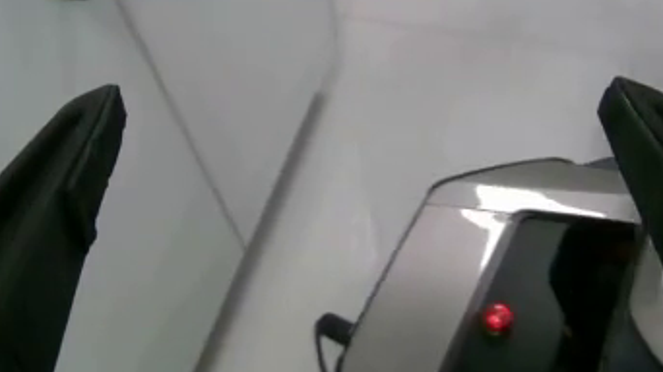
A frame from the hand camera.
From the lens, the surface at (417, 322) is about 64.3 centimeters away.
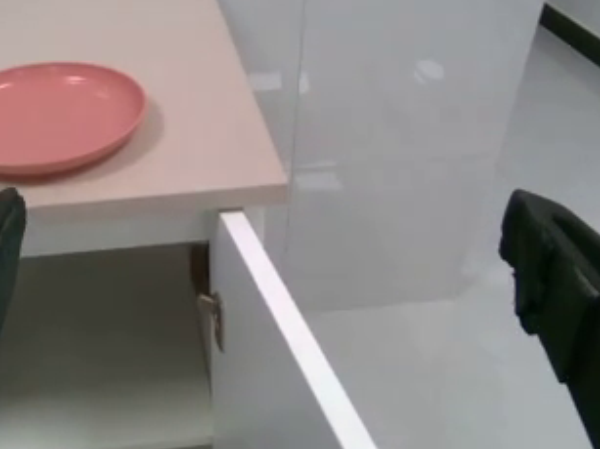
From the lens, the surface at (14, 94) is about 52.8 centimeters away.
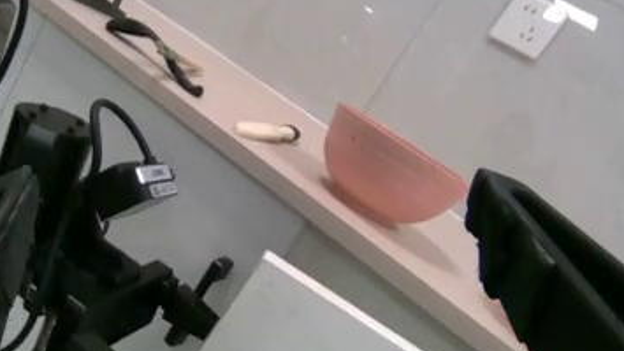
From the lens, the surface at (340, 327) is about 33.8 centimeters away.
